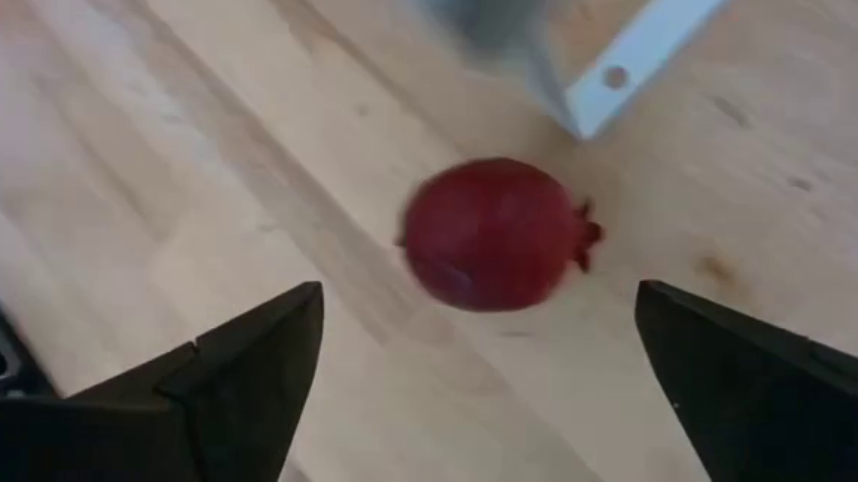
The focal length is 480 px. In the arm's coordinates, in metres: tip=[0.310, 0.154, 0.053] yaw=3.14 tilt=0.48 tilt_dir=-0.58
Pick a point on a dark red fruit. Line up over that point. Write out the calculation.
Dark red fruit: at (497, 231)
Spot straight below the gripper: (494, 293)
Offset right in the image ≈ 0.000 m
Offset up in the image ≈ 0.016 m
Image right, in the arm's axes = (cos(yaw), sin(yaw)) = (cos(3.14), sin(3.14)) = (-1.000, 0.002)
Image up, in the arm's axes = (-sin(yaw), cos(yaw)) = (-0.002, -1.000)
Move = offset right × image right + offset up × image up = 0.000 × (-1.000, 0.002) + 0.016 × (-0.002, -1.000) = (0.000, -0.016) m
Target = tip + move = (0.310, 0.154) + (0.000, -0.016) = (0.310, 0.138) m
Distance to move = √(0.000² + (-0.016)²) = 0.016 m
Lined up before the move (within 0.02 m)? 0.016 < 0.02, so yes
